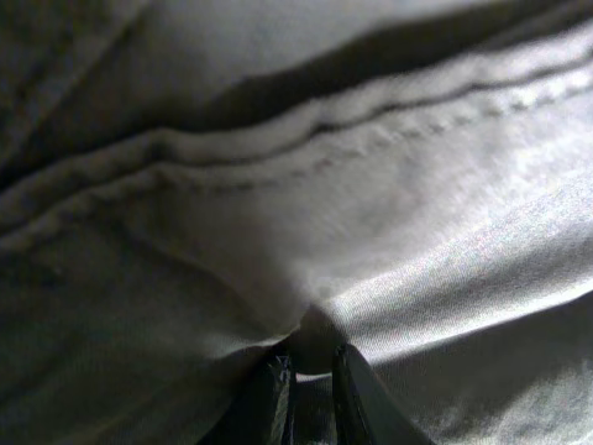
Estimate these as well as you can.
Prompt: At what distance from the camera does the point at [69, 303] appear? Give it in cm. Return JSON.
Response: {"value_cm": 7.9}

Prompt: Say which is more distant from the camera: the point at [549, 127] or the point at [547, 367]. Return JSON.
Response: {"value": "point at [547, 367]"}

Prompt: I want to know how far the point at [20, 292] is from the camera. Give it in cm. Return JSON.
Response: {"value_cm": 7.6}

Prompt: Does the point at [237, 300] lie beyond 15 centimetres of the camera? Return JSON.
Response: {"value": false}

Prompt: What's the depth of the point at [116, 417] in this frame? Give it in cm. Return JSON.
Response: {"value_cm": 8.8}

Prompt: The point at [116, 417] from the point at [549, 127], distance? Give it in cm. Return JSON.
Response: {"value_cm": 13.0}

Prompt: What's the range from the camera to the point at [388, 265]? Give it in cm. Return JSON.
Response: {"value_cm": 10.4}

